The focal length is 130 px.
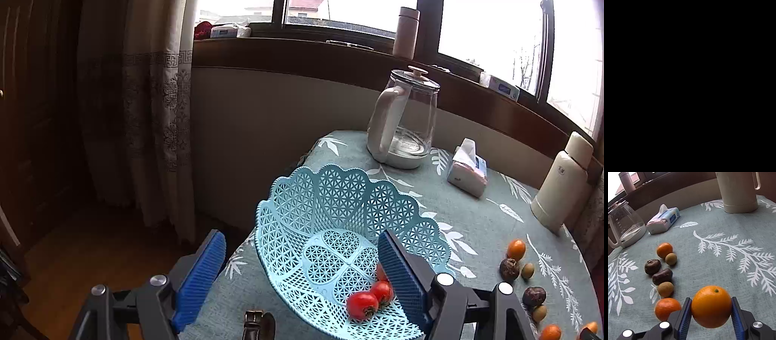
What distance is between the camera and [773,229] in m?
0.25

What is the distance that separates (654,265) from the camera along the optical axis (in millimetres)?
285

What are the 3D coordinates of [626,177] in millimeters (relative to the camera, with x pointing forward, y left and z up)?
(576, 402, 465)

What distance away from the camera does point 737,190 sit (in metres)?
0.34

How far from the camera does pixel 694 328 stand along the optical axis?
15.4 centimetres

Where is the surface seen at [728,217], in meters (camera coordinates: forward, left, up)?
(0.364, -0.108, 0.119)

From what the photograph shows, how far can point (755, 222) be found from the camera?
30.0 cm

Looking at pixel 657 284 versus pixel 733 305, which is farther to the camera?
pixel 657 284

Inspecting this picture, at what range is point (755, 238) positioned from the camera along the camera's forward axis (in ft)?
0.83

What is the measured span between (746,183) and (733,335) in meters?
0.40

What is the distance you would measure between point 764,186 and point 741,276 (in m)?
0.66

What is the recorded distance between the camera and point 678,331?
0.07 metres

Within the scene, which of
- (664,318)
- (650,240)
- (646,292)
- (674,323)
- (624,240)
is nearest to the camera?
(674,323)

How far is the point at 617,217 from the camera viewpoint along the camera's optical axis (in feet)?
1.55

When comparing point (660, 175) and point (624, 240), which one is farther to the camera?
point (660, 175)

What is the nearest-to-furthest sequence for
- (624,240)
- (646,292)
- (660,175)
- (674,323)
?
(674,323) → (646,292) → (624,240) → (660,175)

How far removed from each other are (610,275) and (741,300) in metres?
0.42

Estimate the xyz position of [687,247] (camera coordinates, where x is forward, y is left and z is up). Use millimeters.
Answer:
(319, 11, 21)

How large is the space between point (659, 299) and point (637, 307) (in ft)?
0.17

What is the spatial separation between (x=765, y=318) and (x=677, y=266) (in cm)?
20.1

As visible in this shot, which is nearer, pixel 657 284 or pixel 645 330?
pixel 645 330

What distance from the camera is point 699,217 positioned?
0.46m

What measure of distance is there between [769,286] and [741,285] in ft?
0.14
